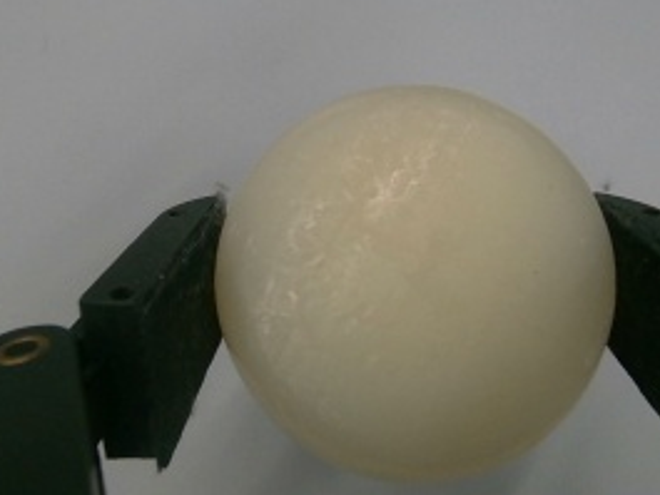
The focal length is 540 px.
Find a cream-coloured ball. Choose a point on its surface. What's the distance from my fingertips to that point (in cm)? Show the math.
Where the fingertips would meet: pixel (397, 235), depth ≈ 11.4 cm
Cream-coloured ball: pixel (414, 272), depth ≈ 7.5 cm
Forward = object depth − fingertip depth = 7.5 − 11.4 = -3.9 cm
Right of the fingertips ≈ -0.1 cm
Down from the fingertips ≈ 0.3 cm
Distance = √(forward² + right² + down²) = √((-3.9)² + (-0.1)² + 0.3²) = 3.9 cm
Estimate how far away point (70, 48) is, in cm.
19.4
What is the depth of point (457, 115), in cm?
8.3
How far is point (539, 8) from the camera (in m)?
0.19
